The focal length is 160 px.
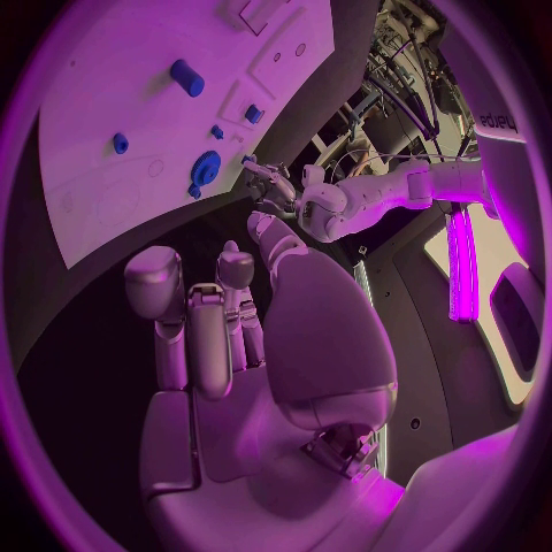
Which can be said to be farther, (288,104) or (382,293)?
(382,293)

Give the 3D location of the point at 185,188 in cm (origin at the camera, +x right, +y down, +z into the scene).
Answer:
(-15.6, -12.7, 24.0)

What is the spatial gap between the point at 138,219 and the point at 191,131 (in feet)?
0.439

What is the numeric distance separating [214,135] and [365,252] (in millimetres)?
3003

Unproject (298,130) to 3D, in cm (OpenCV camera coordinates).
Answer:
(8.9, -38.6, 42.6)

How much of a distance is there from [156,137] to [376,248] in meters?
3.136

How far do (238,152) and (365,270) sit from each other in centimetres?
268.8

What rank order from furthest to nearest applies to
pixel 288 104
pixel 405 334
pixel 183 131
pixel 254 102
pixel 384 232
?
pixel 384 232 > pixel 405 334 > pixel 288 104 > pixel 254 102 > pixel 183 131

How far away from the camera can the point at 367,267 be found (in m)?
2.389

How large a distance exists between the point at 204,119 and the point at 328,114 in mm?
560

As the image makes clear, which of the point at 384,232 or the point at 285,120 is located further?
the point at 384,232

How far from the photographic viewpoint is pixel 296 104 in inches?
11.09

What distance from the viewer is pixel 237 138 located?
0.770 ft

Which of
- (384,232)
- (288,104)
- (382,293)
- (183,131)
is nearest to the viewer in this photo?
(183,131)

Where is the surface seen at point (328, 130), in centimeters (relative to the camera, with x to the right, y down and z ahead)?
(65.0, -133.2, 141.4)

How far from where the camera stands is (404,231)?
2041 mm

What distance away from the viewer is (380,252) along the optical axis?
231.3 cm

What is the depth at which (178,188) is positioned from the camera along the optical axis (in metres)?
0.223

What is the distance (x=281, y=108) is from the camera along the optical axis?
0.833 ft

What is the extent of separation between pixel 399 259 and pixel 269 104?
2469 mm

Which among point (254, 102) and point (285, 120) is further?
point (285, 120)

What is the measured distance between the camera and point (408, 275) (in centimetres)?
152.6

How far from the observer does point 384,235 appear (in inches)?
91.91
